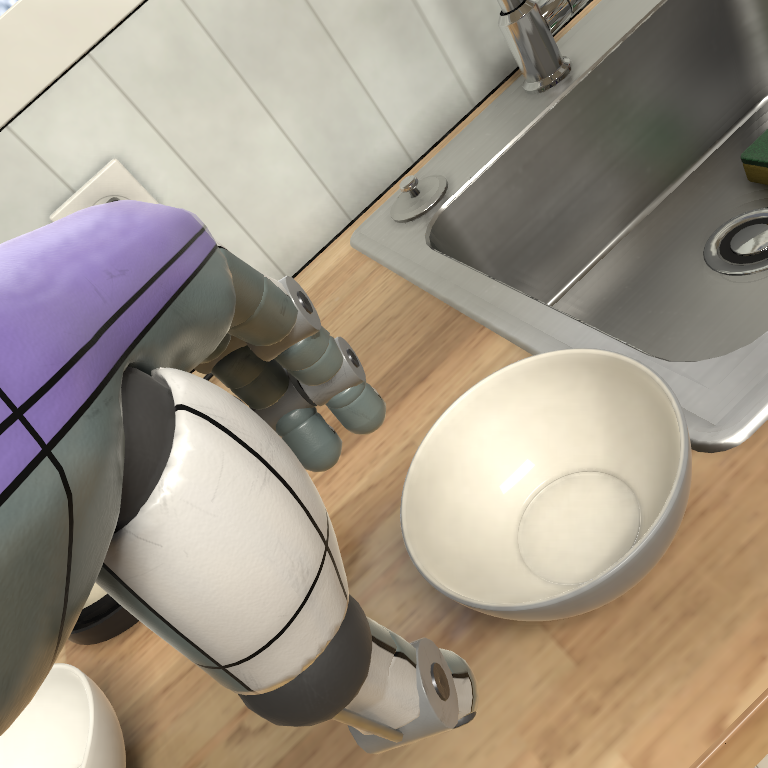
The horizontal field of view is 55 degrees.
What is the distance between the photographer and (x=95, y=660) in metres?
0.568

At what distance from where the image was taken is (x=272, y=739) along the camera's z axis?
0.425 meters

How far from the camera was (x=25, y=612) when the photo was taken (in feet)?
0.213

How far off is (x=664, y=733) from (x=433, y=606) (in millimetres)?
144

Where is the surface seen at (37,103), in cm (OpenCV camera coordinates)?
(-30.6, -24.8, 64.5)

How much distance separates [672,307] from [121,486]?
697 millimetres

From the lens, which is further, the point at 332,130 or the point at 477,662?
the point at 332,130

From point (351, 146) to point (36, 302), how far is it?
74.5 cm

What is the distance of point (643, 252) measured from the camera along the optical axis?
2.537 feet

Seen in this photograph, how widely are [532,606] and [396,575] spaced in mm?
157

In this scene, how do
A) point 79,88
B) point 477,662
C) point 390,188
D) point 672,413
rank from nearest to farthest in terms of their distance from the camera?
point 672,413 < point 477,662 < point 79,88 < point 390,188

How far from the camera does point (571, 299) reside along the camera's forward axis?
0.790 meters

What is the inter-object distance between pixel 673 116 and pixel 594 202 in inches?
4.96

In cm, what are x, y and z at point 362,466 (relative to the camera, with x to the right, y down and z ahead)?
(-1.6, 6.1, 53.6)

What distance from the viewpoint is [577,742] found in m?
0.329

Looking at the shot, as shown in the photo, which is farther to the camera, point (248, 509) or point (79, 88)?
point (79, 88)

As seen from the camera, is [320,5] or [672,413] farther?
[320,5]

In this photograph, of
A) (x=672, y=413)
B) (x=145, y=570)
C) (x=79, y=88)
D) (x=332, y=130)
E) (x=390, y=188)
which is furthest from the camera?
(x=390, y=188)

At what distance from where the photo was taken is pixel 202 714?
0.469 metres

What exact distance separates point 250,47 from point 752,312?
20.71 inches

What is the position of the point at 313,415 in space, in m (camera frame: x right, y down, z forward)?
(-0.020, 0.009, 0.206)

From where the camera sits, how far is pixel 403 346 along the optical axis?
605mm

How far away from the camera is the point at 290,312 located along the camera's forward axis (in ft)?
0.558
